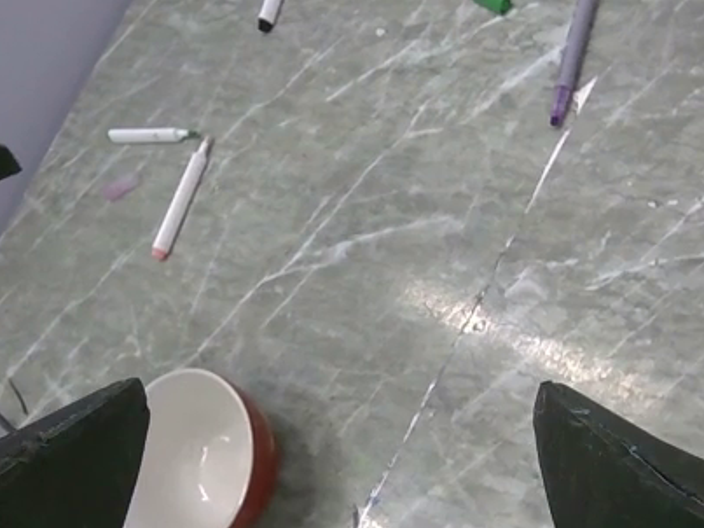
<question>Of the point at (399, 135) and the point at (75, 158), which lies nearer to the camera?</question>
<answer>point at (399, 135)</answer>
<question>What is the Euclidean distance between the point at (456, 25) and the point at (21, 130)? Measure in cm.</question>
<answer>46.8</answer>
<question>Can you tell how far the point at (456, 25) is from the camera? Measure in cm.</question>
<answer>51.1</answer>
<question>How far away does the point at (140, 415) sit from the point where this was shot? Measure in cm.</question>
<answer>14.7</answer>
